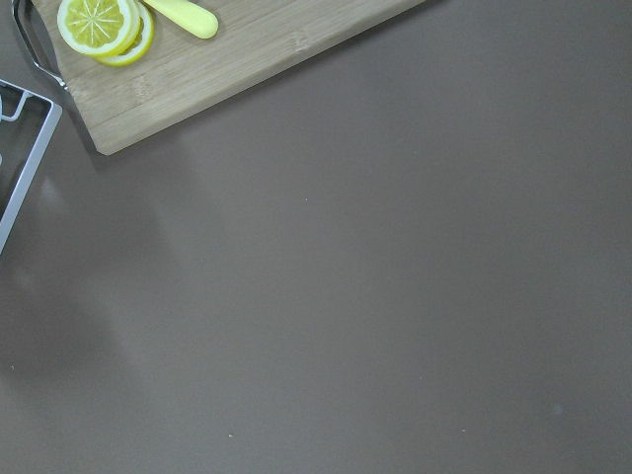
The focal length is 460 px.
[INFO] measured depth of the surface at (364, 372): 15 inches
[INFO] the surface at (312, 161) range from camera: 15 inches
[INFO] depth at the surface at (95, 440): 15 inches
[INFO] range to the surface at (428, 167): 15 inches
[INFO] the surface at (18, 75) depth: 15 inches
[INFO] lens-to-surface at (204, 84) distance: 15 inches
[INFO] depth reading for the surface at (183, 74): 15 inches
